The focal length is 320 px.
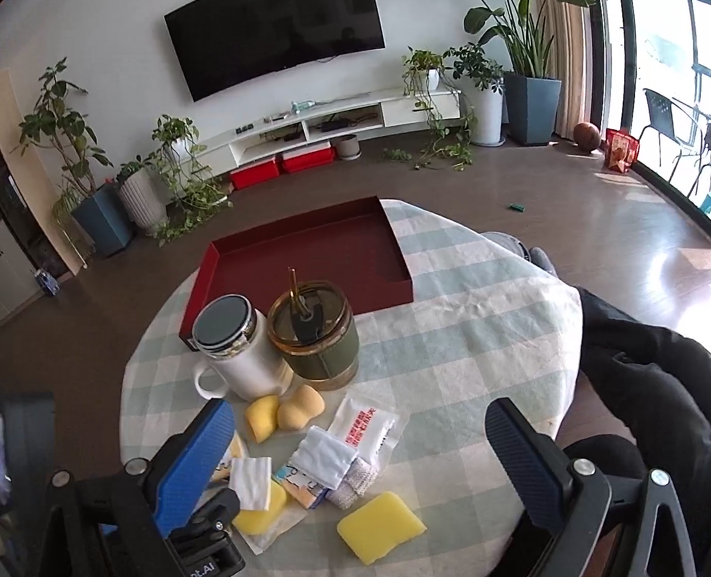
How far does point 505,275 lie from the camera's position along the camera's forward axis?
436 mm

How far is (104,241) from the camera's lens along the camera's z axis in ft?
6.092

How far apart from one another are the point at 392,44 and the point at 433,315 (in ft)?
6.938

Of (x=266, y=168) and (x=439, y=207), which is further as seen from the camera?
(x=266, y=168)

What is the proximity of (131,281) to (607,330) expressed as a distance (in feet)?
7.328

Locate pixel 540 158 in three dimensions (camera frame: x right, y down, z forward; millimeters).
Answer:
(1217, -887, 1702)

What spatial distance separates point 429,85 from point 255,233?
165.9 cm

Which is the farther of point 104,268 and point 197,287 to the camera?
point 104,268

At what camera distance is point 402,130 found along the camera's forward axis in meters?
2.176

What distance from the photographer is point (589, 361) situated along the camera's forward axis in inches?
20.84

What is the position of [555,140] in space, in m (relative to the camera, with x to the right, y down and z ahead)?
(1.565, -1.209, 1.922)

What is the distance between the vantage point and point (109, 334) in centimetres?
130.9

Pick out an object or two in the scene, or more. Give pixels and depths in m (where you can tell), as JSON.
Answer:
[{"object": "low white media console", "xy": [326, 121]}, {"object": "beige curtain", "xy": [558, 23]}, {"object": "black television", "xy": [275, 23]}, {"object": "dark brown glossy floor", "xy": [580, 221], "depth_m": 1.209}, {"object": "white wall", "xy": [116, 54]}]

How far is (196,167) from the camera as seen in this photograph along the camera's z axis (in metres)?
1.717

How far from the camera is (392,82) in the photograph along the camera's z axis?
1852 mm

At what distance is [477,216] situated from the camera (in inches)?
52.89

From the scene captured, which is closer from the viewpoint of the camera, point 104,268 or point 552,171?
point 552,171

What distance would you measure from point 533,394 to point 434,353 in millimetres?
132
